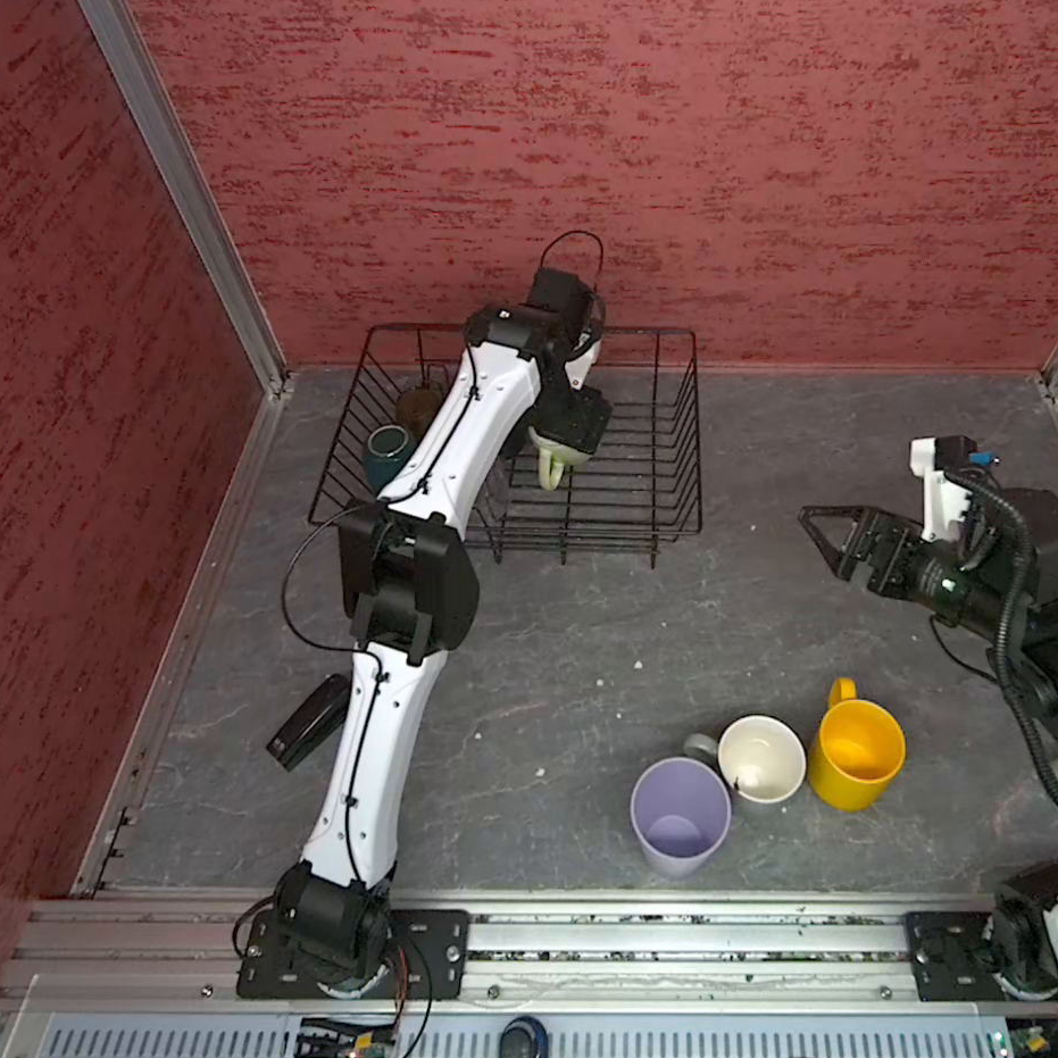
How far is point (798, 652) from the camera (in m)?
0.956
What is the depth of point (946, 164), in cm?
100.3
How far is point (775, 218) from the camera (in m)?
1.060
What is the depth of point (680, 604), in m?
0.996
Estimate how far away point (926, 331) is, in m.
1.214
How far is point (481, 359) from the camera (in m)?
0.711
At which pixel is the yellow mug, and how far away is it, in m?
(857, 750), 0.864 m
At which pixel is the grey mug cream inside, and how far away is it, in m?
(765, 756), 0.859 m
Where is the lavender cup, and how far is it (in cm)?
(680, 813), 83.1 cm
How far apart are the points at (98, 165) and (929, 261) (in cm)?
100.1
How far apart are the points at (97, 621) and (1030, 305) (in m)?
1.246
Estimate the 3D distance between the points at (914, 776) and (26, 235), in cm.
102.3
